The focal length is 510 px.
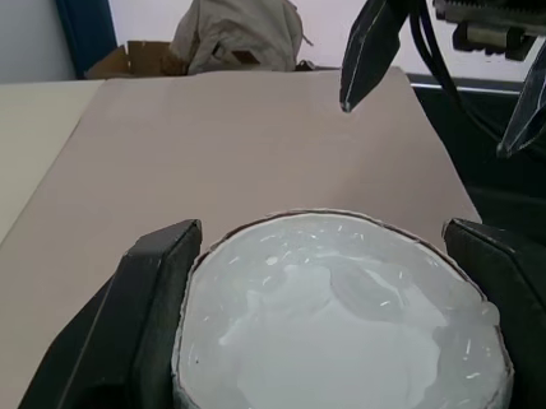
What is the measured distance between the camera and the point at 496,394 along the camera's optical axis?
2.54 inches

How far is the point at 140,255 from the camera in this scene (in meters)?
0.082

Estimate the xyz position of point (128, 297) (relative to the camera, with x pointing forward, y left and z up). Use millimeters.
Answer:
(71, 20, -13)

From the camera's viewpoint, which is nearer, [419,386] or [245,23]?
[419,386]

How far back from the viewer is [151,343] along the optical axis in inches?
2.58

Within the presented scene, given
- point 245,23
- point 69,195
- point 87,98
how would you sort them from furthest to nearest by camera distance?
point 245,23 > point 87,98 > point 69,195

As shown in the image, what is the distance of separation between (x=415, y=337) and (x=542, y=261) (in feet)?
0.073

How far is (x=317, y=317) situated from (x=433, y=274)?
0.021 meters

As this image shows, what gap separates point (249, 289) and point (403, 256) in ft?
0.090

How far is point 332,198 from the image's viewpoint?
0.434 m

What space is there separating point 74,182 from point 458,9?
38.1cm

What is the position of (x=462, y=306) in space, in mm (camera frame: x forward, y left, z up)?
(76, -29, -16)

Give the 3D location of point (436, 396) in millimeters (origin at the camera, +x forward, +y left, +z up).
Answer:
(65, -21, -25)

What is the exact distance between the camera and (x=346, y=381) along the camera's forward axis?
0.069 metres

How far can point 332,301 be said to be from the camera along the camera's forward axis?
0.265ft

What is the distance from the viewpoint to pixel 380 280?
0.084m

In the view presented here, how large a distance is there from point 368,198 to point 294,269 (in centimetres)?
35.4

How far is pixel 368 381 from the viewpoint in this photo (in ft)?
0.225

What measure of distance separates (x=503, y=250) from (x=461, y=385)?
0.97 inches

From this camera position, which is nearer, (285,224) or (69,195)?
(285,224)

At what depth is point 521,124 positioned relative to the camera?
16.1cm

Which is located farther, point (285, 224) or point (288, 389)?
point (285, 224)

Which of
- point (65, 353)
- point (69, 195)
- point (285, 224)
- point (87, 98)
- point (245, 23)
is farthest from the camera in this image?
point (245, 23)
